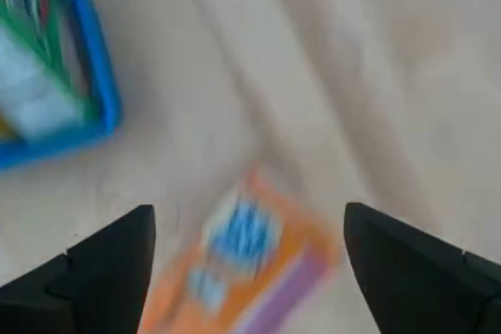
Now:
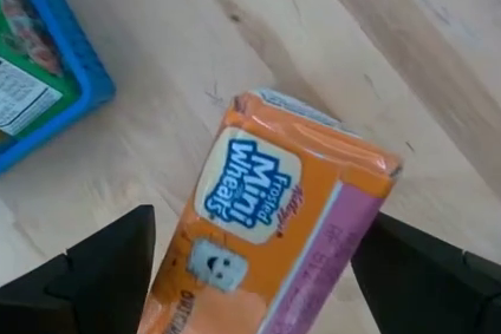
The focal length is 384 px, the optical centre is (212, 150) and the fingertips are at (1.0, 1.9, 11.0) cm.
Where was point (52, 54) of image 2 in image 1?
[86, 82]
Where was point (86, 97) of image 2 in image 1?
[108, 122]
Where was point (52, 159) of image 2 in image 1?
[50, 167]
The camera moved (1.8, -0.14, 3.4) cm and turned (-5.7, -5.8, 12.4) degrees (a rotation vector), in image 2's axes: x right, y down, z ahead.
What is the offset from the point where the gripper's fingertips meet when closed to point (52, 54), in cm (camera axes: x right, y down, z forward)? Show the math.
In image 1: (86, 82)
Lens distortion: small
With the camera's turn undone = (86, 82) rotated by (5.7, 5.8, -12.4) degrees = (110, 69)
Shift in x = 110 - 52 = 58 px
Pixels from centre = 110 - 212 = -102 px
Depth = (focal length × move right - pixels from centre × move ahead) / shift = (384 × 1.8 - (-102) × 3.4) / 58 = (691.2 - (-346.8)) / 58 = 1038 / 58 = 17.9 cm
Right of the camera = (x - centre x) × depth / focal length = (52 - 212) × 17.9 / 384 = -7.5 cm
Down from the camera = (y - centre y) × depth / focal length = (54 - 150) × 17.9 / 384 = -4.5 cm
From the fingertips = (right, down, depth) - fingertips = (-7.5, -4.5, 17.9) - (1.0, 1.9, 11.0) = (-8.5, -6.4, 6.9) cm
Would the fingertips close on that exact spot? no
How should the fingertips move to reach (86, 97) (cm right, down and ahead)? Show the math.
In image 1: (108, 122)
Lens distortion: small
With the camera's turn undone = (108, 122) rotated by (5.7, 5.8, -12.4) degrees = (140, 103)
Shift in x = 140 - 86 = 54 px
Pixels from centre = 140 - 212 = -72 px
Depth = (focal length × move right - pixels from centre × move ahead) / shift = (384 × 1.8 - (-72) × 3.4) / 54 = (691.2 - (-244.8)) / 54 = 936 / 54 = 17.3 cm
Right of the camera = (x - centre x) × depth / focal length = (86 - 212) × 17.3 / 384 = -5.7 cm
Down from the camera = (y - centre y) × depth / focal length = (97 - 150) × 17.3 / 384 = -2.4 cm
From the fingertips = (right, down, depth) - fingertips = (-5.7, -2.4, 17.3) - (1.0, 1.9, 11.0) = (-6.7, -4.3, 6.3) cm
Would the fingertips close on that exact spot? no
